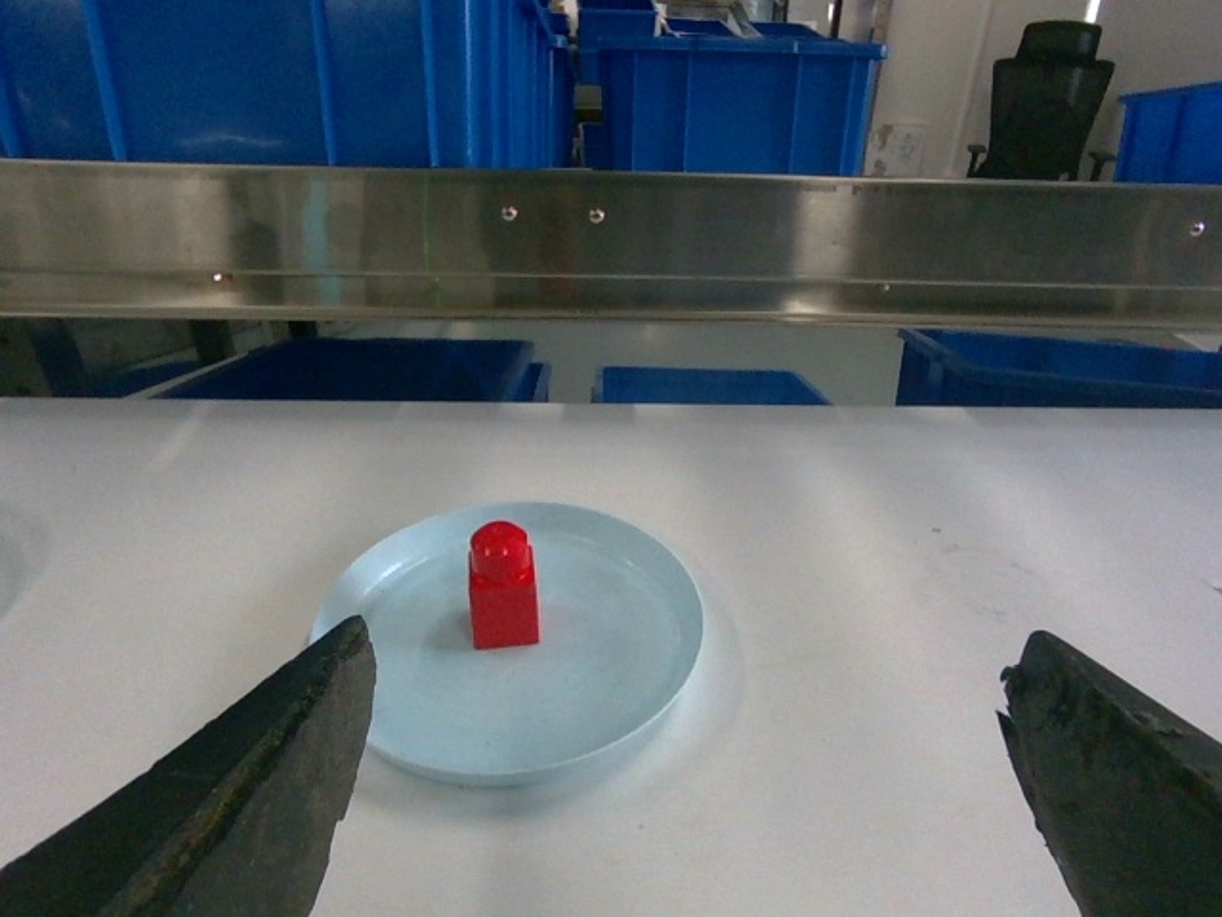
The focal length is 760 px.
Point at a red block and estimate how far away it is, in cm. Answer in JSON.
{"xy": [503, 591], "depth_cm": 34.7}
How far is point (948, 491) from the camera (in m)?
0.508
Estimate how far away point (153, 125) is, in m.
0.467
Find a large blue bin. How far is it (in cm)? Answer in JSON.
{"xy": [461, 85], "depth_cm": 47.1}
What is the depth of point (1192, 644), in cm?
38.7
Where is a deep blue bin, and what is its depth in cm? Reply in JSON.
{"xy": [948, 367], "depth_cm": 88.1}
